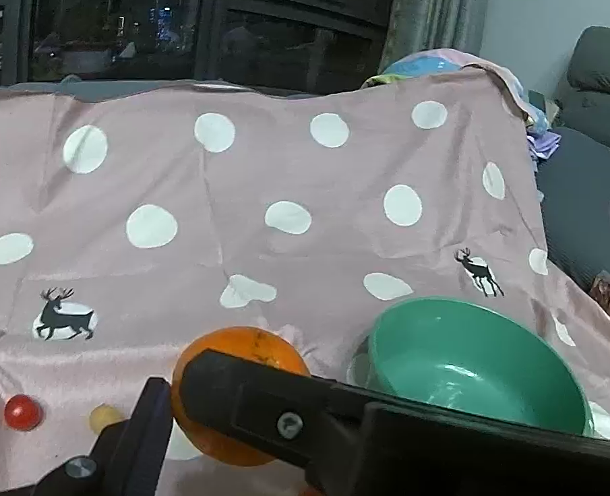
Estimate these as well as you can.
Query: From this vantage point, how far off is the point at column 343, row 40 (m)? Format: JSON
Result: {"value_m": 1.477}
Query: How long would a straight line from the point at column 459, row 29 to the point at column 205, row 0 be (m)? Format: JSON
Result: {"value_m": 0.811}
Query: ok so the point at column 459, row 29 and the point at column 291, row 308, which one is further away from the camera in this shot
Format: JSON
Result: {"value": "point at column 459, row 29"}
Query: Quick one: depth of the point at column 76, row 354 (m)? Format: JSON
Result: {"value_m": 0.285}
